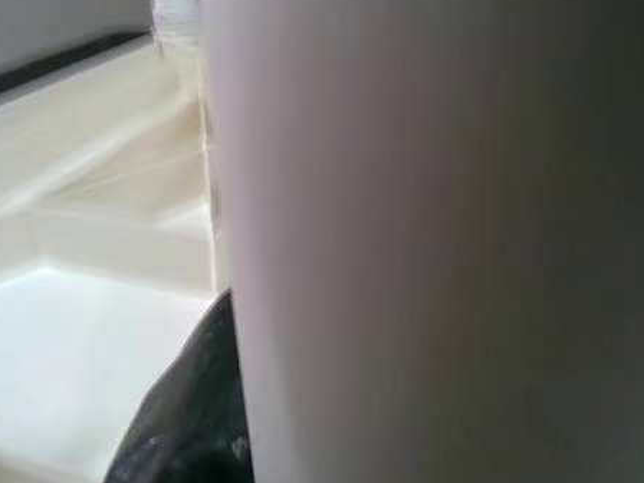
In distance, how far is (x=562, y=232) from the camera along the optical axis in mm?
46

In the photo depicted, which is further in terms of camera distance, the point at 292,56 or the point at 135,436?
the point at 135,436

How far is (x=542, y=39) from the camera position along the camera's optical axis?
0.134ft

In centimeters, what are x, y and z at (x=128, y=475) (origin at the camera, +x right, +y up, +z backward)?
(-2.0, -2.4, -6.4)

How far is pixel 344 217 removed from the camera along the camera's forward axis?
0.048 m

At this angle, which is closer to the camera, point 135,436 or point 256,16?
point 256,16

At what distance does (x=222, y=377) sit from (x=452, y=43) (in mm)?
44

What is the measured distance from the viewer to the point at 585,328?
0.050 meters

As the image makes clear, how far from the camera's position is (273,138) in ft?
0.148

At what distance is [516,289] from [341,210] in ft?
0.054

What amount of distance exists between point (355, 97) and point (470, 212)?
0.044 feet

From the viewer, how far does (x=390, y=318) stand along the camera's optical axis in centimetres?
5.3

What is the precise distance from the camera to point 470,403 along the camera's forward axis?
2.16 inches

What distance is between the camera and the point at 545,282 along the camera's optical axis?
48 millimetres

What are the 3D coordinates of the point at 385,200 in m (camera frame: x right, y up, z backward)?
(0.005, 0.003, -0.049)

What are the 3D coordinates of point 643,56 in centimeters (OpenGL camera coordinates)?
(2.3, 1.4, -4.0)

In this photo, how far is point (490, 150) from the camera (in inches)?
1.75
